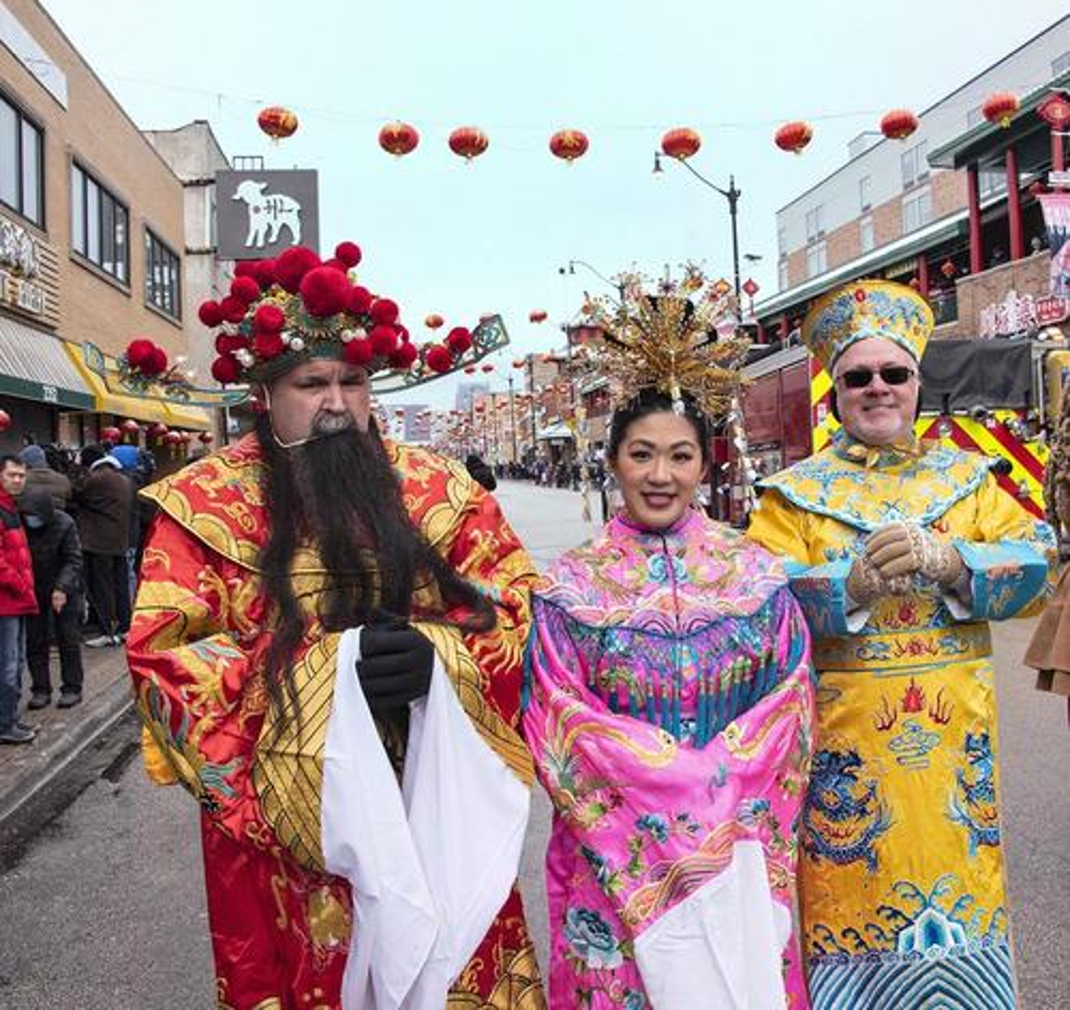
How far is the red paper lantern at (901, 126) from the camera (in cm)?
906.2
